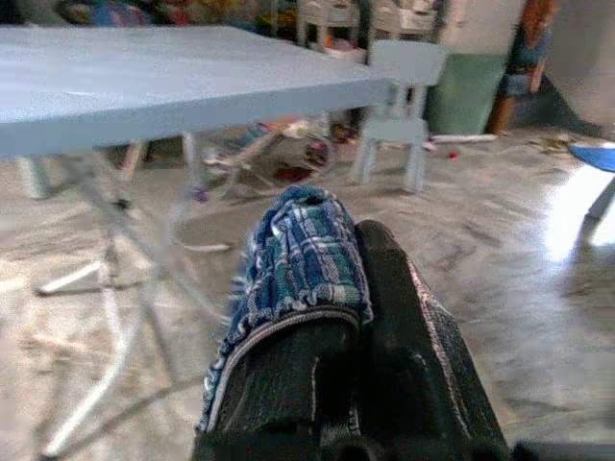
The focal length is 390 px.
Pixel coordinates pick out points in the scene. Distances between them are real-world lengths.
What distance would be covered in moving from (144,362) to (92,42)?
757 mm

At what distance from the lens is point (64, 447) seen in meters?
0.82

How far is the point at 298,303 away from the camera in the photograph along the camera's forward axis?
6.5 cm

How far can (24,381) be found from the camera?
3.107 ft

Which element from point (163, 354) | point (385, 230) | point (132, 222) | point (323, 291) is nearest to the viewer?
point (323, 291)

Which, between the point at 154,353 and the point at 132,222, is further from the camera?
the point at 154,353

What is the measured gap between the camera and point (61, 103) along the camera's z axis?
1.494ft

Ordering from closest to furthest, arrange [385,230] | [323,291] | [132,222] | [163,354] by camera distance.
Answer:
[323,291], [385,230], [132,222], [163,354]

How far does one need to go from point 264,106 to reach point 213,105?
2.88 inches

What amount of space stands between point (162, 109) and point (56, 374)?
0.84 meters

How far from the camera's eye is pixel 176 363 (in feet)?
3.31

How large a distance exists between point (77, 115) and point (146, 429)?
0.73m

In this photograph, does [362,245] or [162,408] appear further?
[162,408]

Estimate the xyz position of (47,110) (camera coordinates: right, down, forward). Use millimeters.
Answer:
(-285, -127, 428)

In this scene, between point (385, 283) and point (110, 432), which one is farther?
point (110, 432)

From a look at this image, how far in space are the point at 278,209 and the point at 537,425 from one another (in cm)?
110.5

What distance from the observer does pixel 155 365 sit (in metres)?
1.00

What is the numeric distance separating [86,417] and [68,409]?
10.8 cm

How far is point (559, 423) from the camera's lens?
3.056 feet

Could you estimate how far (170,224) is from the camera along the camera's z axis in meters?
0.77

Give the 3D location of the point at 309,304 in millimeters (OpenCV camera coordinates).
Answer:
(0, 13, 65)

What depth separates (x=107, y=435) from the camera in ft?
2.81

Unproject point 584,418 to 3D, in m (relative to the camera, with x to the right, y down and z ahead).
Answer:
(0.677, 0.468, 0.948)
